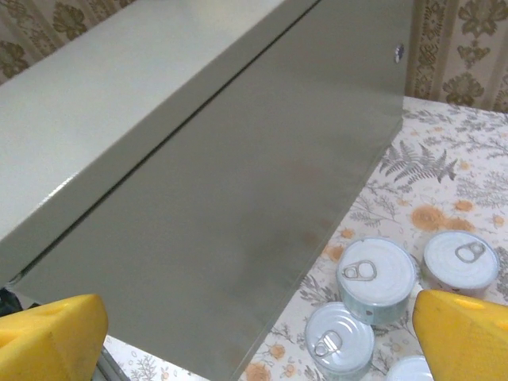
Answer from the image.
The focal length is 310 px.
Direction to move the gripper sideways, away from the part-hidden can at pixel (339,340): left.
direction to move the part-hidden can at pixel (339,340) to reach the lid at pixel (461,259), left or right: right
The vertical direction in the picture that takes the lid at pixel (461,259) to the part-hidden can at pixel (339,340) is down.
